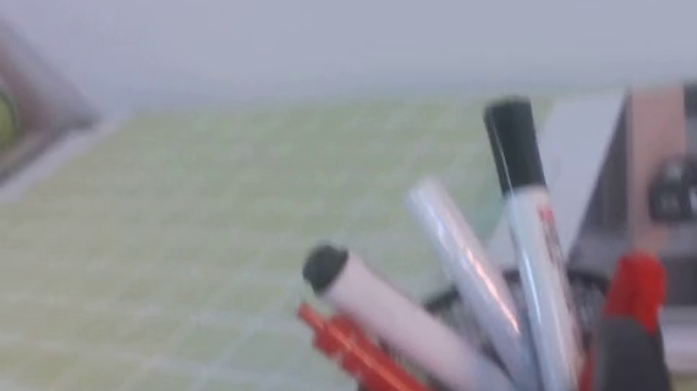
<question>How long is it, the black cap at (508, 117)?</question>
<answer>About 28 millimetres</answer>
